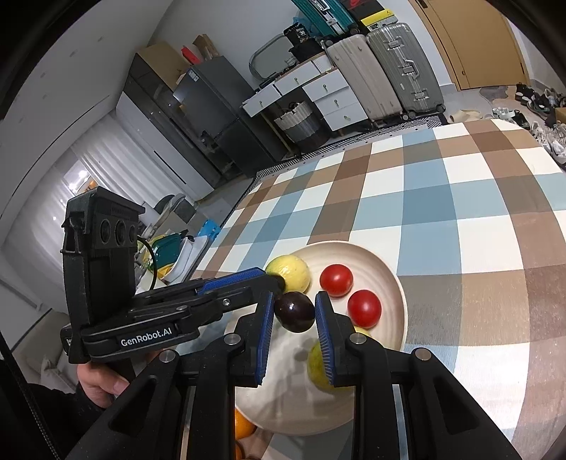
Say whether the fridge near (209, 105) is located less than 100 cm from the camera that shot this.
[A] No
[B] Yes
-> A
Estimate depth: point (305, 389).
[A] 30.3 cm
[B] 16.1 cm
-> B
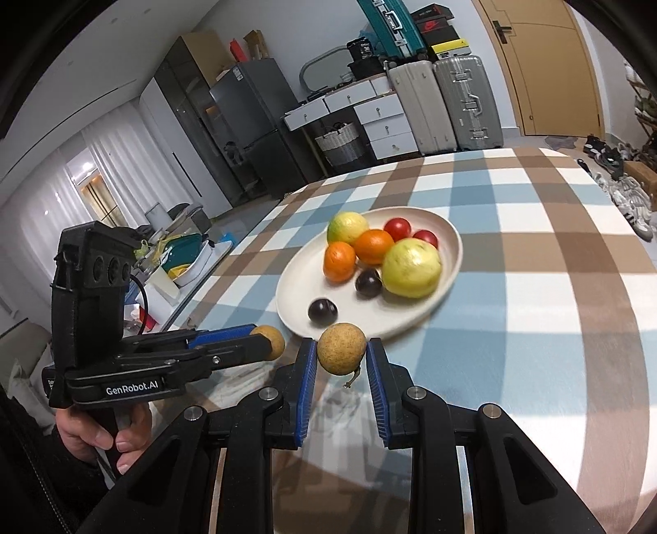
Say whether point (189, 187) is located less than 440 cm from the camera that shot this.
[A] Yes
[B] No
-> A
Estimate depth: point (199, 137).
[A] 483.1 cm
[B] 229.1 cm
-> B
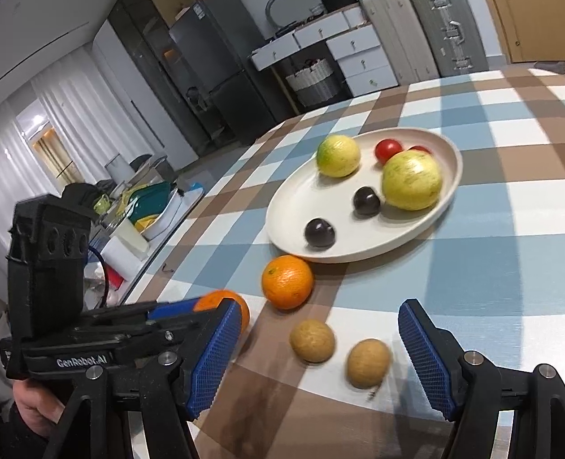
Say whether point (411, 13) is located less than 60 cm from the camera that shot this.
[A] No
[B] Yes
-> A
Estimate depth: point (259, 339).
[A] 20.5 cm
[B] 38.5 cm
-> A
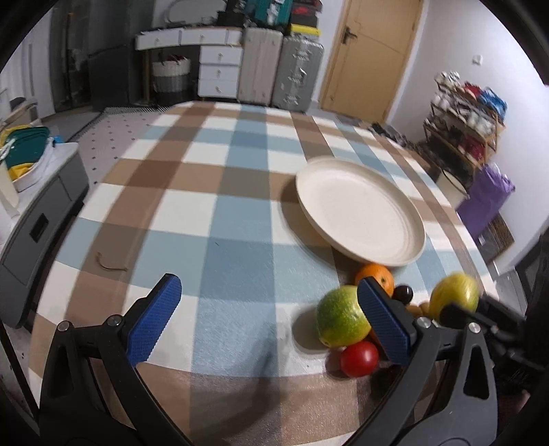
Say whether the checked tablecloth near (213, 220) is located less than 40 cm from the camera that shot this.
[A] Yes
[B] No
-> A
Estimate depth: the orange near (377, 271).
[A] 16.9 cm
[B] 9.2 cm
-> A
